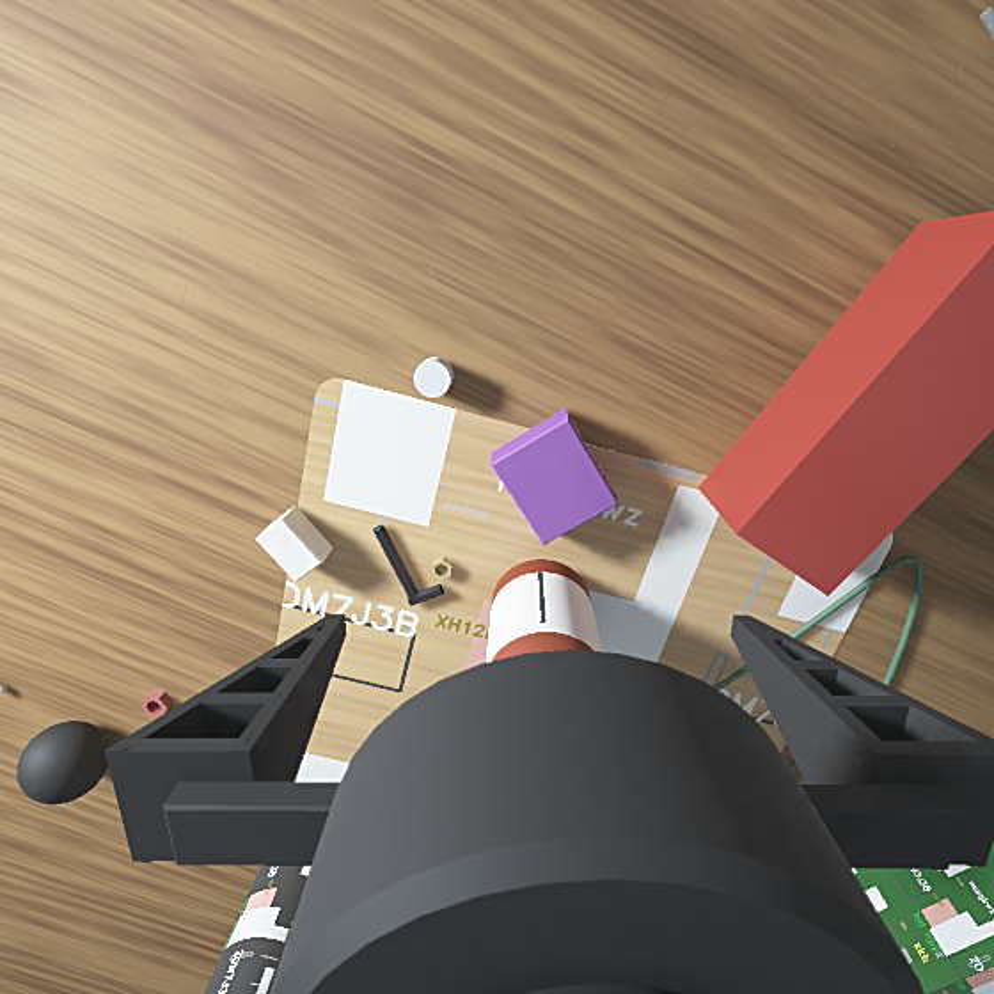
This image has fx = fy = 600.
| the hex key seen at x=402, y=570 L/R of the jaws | left |
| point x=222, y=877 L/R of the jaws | left |
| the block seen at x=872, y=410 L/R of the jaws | right |
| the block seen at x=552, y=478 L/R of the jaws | right |
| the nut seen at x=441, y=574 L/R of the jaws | left |
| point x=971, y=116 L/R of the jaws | right |
